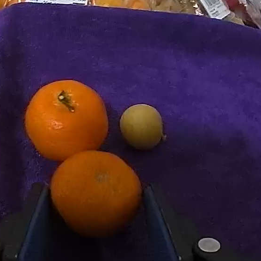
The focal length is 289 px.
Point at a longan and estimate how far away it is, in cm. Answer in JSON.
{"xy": [141, 127], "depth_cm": 15.1}
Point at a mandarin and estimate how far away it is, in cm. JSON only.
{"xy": [96, 193], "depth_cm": 10.2}
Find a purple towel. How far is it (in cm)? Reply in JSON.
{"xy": [196, 83], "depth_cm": 21.1}
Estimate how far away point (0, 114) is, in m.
0.139
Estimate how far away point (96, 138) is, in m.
0.137
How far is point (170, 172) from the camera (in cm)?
15.3
